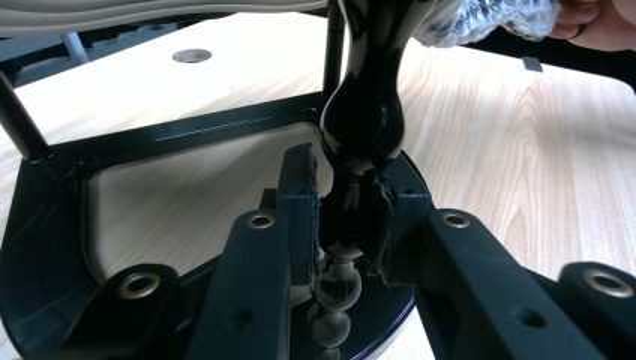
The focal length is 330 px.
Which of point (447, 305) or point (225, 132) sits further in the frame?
point (225, 132)

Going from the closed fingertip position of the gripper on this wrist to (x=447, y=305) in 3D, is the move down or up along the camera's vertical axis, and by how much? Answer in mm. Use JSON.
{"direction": "down", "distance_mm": 24}

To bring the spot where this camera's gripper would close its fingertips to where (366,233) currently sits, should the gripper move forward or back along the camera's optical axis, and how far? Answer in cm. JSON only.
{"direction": "back", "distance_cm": 2.0}

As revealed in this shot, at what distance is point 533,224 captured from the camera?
0.234 m

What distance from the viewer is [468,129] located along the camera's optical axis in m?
0.323

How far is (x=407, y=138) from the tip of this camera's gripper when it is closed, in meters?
0.213

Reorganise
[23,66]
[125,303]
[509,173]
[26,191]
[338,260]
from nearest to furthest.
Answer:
1. [125,303]
2. [338,260]
3. [26,191]
4. [509,173]
5. [23,66]

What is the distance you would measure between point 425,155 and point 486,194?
0.060 metres

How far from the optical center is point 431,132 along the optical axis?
12.42 inches

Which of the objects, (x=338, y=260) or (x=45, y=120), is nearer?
(x=338, y=260)

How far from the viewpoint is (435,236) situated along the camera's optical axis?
2.86 inches

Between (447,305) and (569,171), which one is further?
(569,171)

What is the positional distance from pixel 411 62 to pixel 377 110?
40.8cm

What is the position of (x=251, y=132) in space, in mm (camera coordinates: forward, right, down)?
(296, -61, -43)

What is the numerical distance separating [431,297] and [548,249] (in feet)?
0.633

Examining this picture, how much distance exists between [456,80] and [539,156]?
154 mm

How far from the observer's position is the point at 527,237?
224 millimetres

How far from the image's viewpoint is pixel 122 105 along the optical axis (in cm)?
32.2

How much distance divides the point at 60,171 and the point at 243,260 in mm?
237

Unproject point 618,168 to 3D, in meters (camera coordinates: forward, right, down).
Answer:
(0.288, 0.268, -0.010)

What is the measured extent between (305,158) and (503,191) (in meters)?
0.219

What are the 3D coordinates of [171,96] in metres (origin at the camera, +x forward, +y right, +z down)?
(0.341, -0.154, -0.088)

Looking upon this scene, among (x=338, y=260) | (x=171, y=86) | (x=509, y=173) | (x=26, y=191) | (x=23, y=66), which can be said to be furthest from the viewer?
(x=23, y=66)

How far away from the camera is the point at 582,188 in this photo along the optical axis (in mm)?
265

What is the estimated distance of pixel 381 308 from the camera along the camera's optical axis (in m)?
0.165

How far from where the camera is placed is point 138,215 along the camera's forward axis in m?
0.221

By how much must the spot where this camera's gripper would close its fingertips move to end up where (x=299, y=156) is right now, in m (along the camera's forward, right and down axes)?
(-0.011, -0.016, -0.009)
